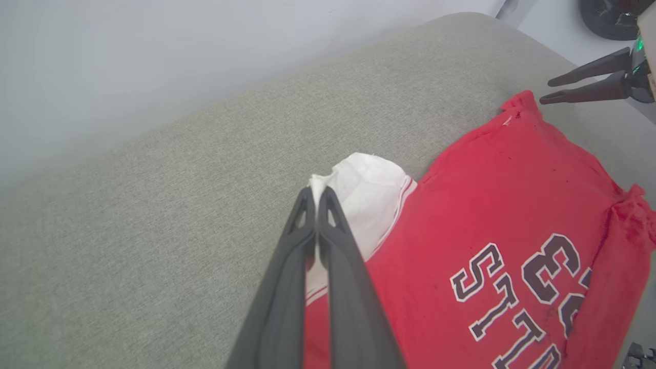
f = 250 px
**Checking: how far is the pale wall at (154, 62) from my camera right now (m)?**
About 0.391 m.

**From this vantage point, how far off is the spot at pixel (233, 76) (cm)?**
About 49.0 cm from the camera.

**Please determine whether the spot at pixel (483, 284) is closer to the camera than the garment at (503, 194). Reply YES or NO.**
YES

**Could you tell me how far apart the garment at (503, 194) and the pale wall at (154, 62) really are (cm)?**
Just about 52.7 cm.

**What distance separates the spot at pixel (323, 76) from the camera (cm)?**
About 38.4 cm.

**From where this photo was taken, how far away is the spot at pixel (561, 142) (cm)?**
About 33.5 cm from the camera.

